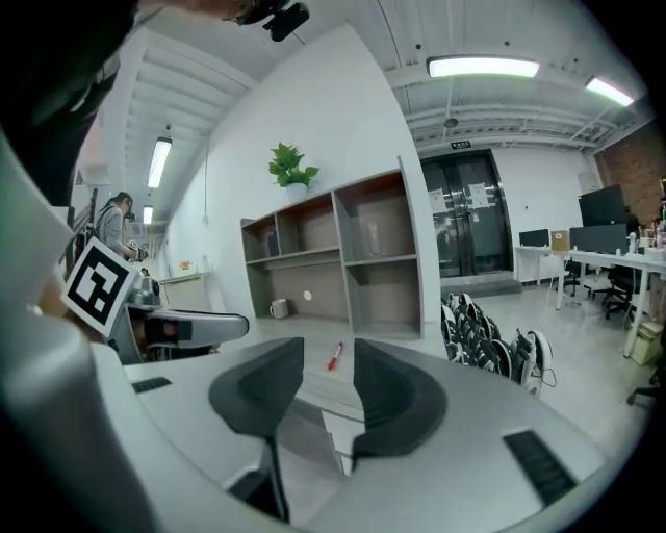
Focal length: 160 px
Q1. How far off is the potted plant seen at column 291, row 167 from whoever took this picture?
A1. Maybe 60.5 centimetres.

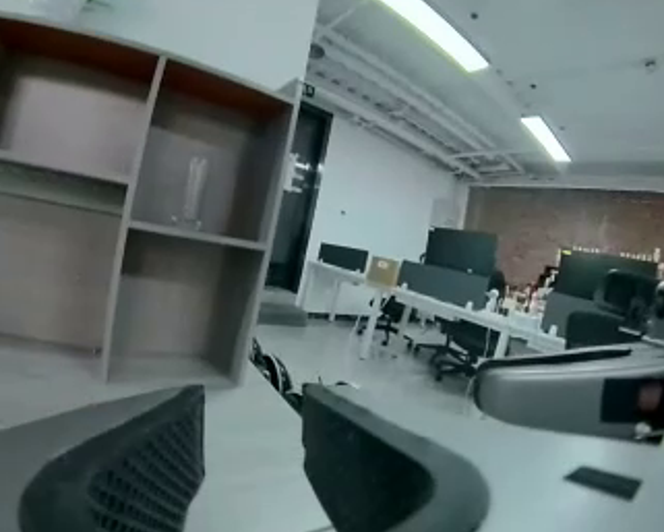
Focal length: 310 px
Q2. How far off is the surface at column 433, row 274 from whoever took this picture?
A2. Maybe 250.6 centimetres.

